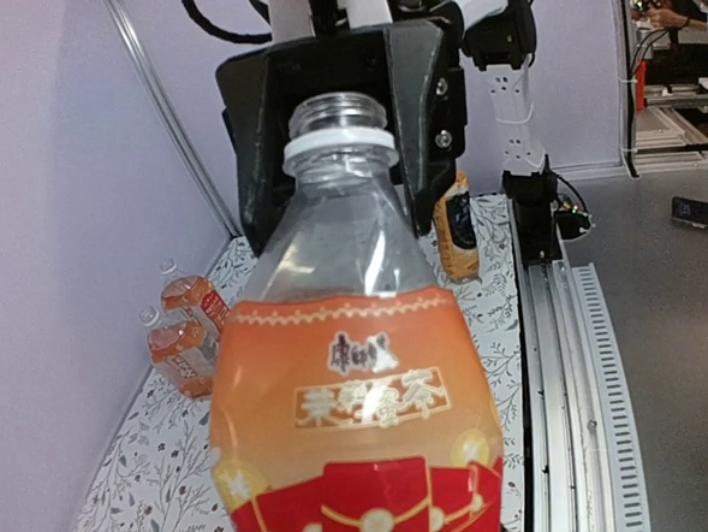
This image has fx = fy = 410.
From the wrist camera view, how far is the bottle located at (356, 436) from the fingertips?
Measured from the fingertips, the bottle located at (356, 436) is 0.049 metres away.
